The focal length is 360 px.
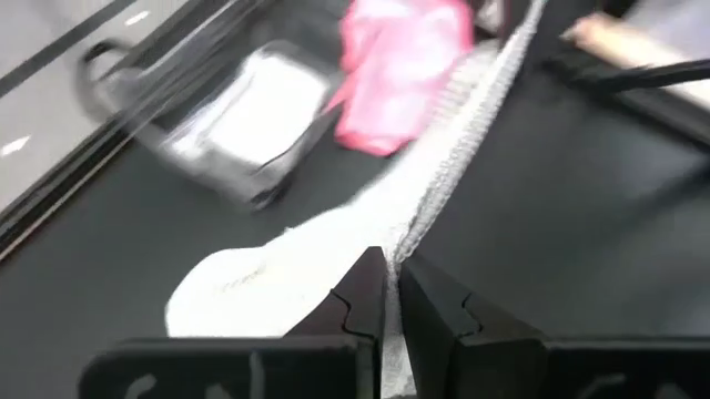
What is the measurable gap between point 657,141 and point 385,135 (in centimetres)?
41.5

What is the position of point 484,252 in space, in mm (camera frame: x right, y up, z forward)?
(148, -58, 420)

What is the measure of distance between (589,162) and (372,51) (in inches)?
13.21

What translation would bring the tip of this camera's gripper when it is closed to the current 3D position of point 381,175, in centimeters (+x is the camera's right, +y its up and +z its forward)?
(1.8, 5.2, 33.1)

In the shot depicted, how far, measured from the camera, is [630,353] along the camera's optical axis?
0.035 meters

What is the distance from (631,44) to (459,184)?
39.3cm

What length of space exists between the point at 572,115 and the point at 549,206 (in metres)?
0.164

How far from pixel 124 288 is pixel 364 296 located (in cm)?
37.0

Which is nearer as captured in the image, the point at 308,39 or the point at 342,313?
the point at 342,313

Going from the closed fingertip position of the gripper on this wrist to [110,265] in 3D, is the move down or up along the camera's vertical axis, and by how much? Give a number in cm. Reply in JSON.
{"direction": "down", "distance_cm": 4.4}

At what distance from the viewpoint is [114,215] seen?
0.379 meters

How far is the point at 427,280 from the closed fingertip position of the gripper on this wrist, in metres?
0.029

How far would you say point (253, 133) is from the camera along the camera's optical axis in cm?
40.2

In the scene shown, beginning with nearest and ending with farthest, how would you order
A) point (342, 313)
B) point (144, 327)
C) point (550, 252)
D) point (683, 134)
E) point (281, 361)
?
point (281, 361) → point (342, 313) → point (144, 327) → point (550, 252) → point (683, 134)

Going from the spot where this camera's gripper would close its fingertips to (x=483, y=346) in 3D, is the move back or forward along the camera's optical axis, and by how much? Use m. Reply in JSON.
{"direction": "back", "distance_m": 0.059}

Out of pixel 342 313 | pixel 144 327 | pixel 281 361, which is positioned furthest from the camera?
pixel 144 327

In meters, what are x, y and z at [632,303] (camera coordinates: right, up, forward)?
(0.324, -0.118, 0.418)

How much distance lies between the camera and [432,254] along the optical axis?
411 millimetres

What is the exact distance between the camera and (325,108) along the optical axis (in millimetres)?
454

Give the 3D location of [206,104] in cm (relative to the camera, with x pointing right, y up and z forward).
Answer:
(-17.4, 11.3, 41.2)

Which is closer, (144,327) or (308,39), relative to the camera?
(144,327)

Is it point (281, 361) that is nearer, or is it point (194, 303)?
point (281, 361)

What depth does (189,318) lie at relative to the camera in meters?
0.350

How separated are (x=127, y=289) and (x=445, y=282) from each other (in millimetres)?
375

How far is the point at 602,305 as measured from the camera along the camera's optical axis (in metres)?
0.412

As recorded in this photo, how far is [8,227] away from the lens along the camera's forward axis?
0.348 metres

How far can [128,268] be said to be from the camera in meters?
0.360
